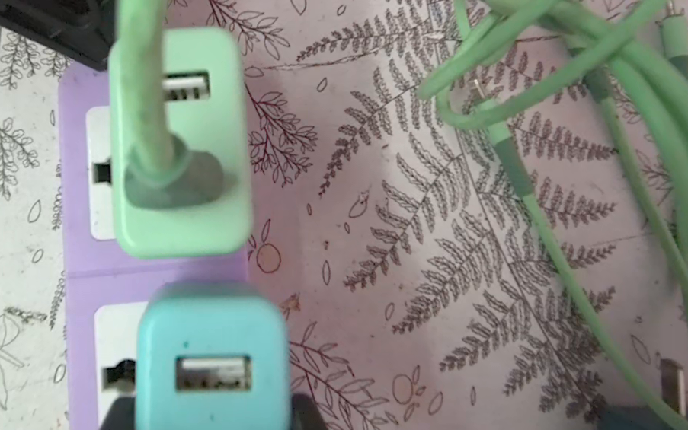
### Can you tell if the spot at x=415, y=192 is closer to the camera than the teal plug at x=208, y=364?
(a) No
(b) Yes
a

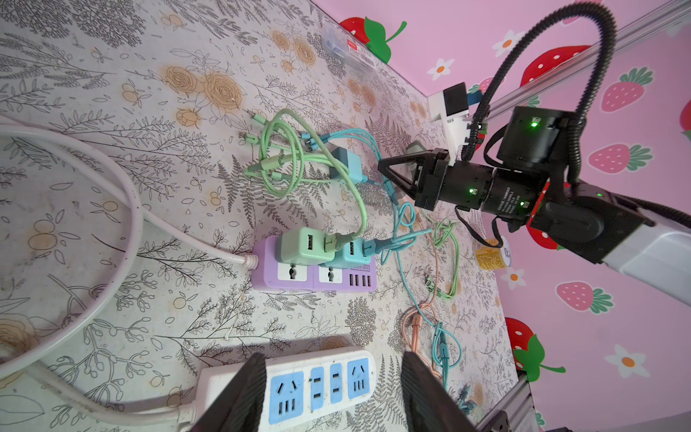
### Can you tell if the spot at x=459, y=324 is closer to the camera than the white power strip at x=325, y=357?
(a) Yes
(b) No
b

